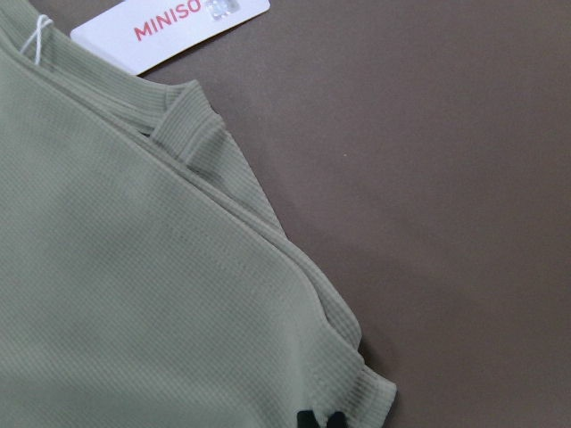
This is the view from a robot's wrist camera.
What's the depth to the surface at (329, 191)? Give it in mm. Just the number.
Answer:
186
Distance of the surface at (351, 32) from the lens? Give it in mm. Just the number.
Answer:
195
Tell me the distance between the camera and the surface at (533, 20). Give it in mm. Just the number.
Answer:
184
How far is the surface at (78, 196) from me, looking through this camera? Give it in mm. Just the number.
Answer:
195
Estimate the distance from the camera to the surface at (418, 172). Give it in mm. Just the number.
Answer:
182
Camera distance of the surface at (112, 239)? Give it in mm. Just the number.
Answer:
190
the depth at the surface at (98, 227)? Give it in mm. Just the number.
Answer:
192
